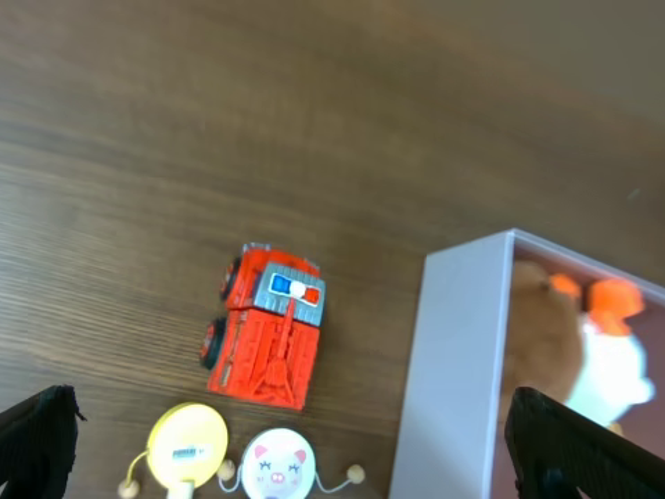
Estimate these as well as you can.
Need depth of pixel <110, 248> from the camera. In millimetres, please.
279
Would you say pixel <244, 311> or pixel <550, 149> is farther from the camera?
pixel <550, 149>
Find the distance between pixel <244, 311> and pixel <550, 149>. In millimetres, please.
380
